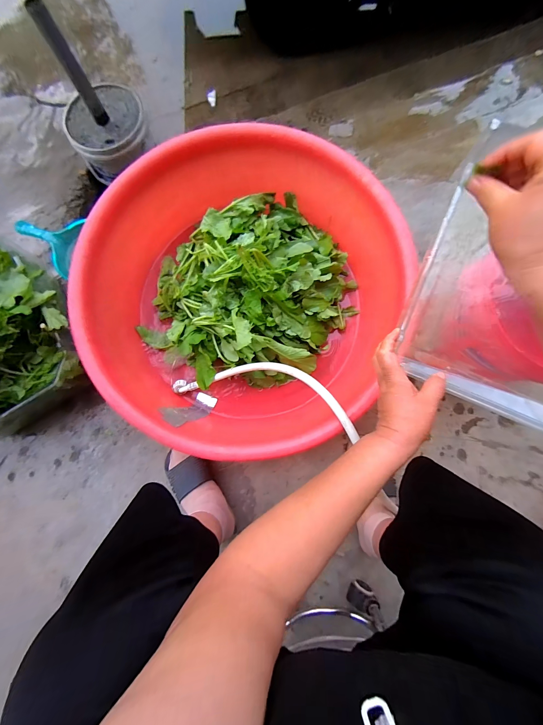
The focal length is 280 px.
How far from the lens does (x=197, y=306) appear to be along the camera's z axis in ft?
2.09

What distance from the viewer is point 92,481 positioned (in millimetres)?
712

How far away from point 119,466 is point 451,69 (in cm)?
196.4

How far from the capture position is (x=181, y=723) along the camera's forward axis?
167 mm

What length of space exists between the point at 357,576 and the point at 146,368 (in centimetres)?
70.2

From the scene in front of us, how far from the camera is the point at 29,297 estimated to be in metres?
0.58

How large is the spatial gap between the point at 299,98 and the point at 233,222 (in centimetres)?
143.2

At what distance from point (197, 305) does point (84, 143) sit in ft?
2.41

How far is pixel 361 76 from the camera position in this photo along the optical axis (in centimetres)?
155.1

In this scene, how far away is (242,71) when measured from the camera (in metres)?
1.43

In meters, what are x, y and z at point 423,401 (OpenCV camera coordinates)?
(0.185, 0.048, 0.343)

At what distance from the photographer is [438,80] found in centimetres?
122.8

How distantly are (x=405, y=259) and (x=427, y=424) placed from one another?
35.5 cm

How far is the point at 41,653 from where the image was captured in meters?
0.23

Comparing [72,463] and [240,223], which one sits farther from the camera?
[72,463]

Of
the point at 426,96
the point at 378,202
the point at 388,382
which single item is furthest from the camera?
the point at 426,96

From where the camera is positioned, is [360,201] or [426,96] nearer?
[360,201]

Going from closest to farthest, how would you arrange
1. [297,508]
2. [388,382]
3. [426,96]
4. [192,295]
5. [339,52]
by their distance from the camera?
[297,508] < [388,382] < [192,295] < [426,96] < [339,52]

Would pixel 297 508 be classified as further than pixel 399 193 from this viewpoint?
No

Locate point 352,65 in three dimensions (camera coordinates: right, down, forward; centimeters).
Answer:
(43.5, -160.4, 152.1)

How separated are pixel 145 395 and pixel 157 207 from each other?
0.45m

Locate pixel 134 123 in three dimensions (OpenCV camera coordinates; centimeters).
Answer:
(-42.4, -74.2, 87.3)

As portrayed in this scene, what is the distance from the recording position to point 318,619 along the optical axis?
26.12 inches
